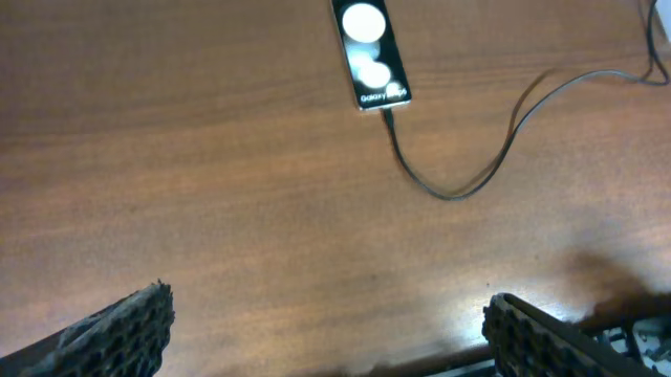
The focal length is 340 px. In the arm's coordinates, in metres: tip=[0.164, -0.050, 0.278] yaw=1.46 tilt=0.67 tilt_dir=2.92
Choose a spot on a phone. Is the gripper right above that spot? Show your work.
Phone: at (381, 84)
Spot straight below the gripper: (309, 274)
Offset right in the picture ≈ 0.082 m
Offset up in the picture ≈ 0.233 m
Picture right, in the arm's axes = (cos(yaw), sin(yaw)) = (cos(1.46), sin(1.46)) = (0.111, 0.994)
Picture up, in the arm's axes = (-sin(yaw), cos(yaw)) = (-0.994, 0.111)
Move = offset right * picture right + offset up * picture up = 0.082 * (0.111, 0.994) + 0.233 * (-0.994, 0.111) = (-0.223, 0.107) m
New position = tip + move = (0.164, -0.050) + (-0.223, 0.107) = (-0.059, 0.057) m
Distance to move = sqrt((-0.223)^2 + 0.107^2) = 0.247 m
Lined up (within 0.02 m)? 0.247 >= 0.02, so no
